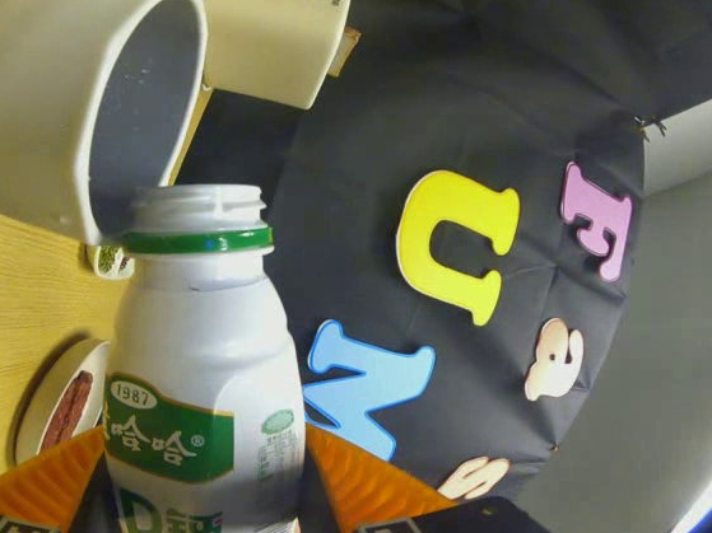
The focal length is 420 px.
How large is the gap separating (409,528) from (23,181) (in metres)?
0.112

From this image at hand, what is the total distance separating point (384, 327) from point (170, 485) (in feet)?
2.344

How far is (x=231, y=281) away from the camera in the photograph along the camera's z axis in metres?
0.089

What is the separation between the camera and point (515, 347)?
88.7 cm

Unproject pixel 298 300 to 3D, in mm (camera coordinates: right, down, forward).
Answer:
(-101, 70, 737)

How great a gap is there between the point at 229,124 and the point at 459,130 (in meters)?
0.458

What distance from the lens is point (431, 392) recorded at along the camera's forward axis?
32.77 inches

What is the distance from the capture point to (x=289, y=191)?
2.352 feet

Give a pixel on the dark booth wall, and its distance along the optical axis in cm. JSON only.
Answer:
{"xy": [470, 43], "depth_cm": 81.1}

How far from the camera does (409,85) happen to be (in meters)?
0.771

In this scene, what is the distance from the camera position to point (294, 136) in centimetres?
71.3

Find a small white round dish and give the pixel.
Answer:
[60,402]

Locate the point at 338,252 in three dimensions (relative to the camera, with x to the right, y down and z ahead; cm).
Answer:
(-3.1, -2.9, 75.1)

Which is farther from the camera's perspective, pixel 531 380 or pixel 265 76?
pixel 531 380

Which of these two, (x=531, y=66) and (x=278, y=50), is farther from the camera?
(x=531, y=66)

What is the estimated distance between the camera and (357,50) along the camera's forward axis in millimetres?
737

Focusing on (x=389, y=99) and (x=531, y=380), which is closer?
(x=389, y=99)

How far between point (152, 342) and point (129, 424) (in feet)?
0.086

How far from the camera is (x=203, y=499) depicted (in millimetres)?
85

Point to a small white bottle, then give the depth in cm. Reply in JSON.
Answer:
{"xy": [203, 387], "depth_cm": 8.3}
